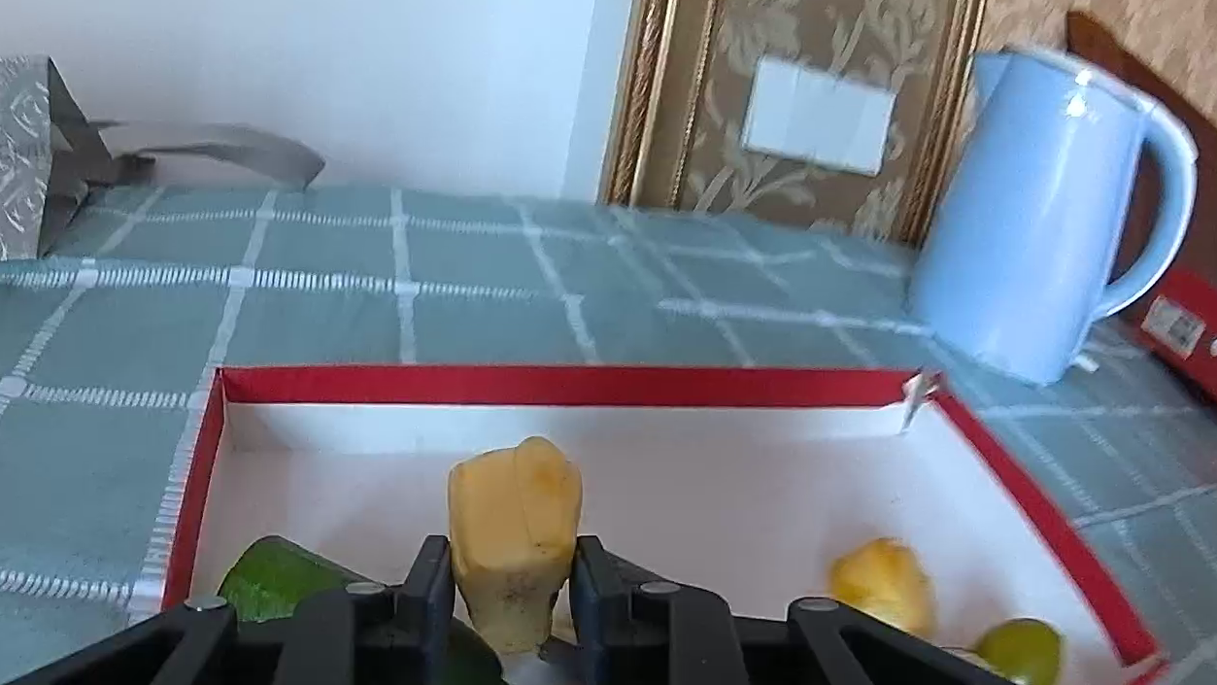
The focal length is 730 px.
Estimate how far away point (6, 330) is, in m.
0.294
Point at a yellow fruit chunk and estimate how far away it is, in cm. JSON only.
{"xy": [516, 502], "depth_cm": 14.1}
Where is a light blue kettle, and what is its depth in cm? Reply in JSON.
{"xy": [1017, 256], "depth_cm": 41.3}
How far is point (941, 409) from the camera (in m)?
0.301
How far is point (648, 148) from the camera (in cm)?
61.6
